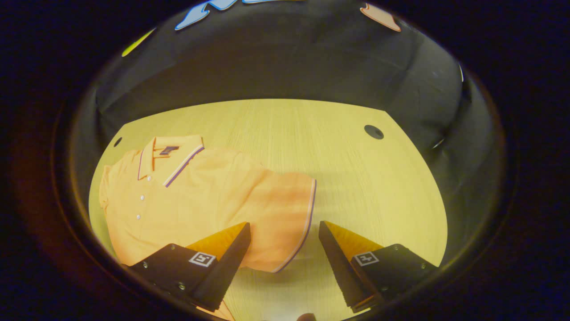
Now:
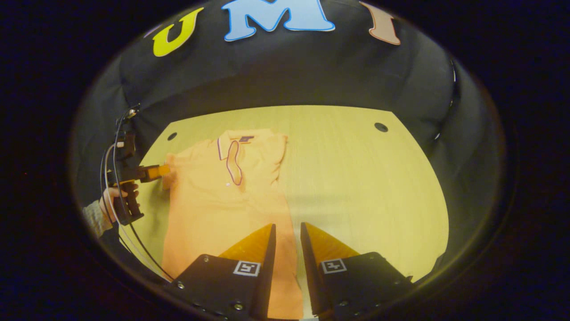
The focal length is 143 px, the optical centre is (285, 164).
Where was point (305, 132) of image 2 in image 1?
[247, 139]
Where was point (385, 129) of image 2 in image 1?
[380, 135]
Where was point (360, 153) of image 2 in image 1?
[339, 181]
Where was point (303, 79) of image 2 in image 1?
[260, 61]
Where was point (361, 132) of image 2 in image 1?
[342, 140]
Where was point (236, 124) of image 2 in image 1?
[170, 127]
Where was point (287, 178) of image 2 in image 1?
[197, 228]
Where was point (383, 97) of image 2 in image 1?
[376, 90]
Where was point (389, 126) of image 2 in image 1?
[385, 131]
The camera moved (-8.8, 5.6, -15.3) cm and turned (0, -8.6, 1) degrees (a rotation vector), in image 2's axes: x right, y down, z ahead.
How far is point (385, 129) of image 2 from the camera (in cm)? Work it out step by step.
In image 1: (380, 135)
Lens distortion: too large to triangulate
Estimated depth ≈ 38.8 cm
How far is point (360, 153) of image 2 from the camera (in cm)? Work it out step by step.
In image 1: (339, 181)
Lens distortion: too large to triangulate
Estimated depth ≈ 32.7 cm
